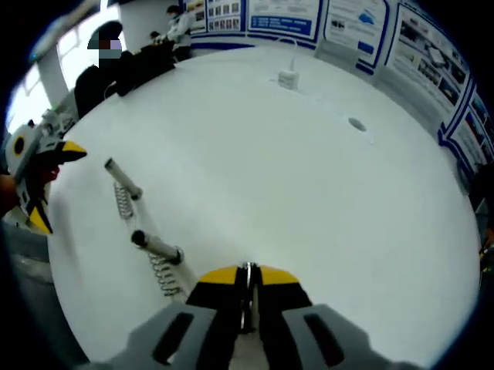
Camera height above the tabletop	13.6 centimeters.
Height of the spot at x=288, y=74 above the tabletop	3.7 centimeters.
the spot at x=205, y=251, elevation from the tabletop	0.0 centimeters.
